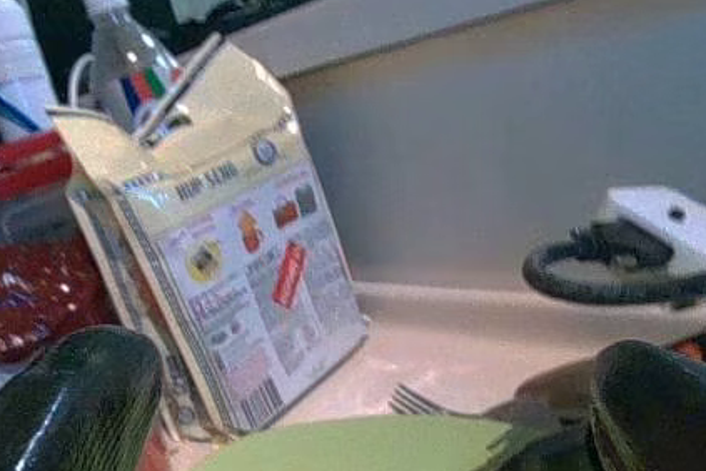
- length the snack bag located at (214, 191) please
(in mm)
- 215 millimeters.
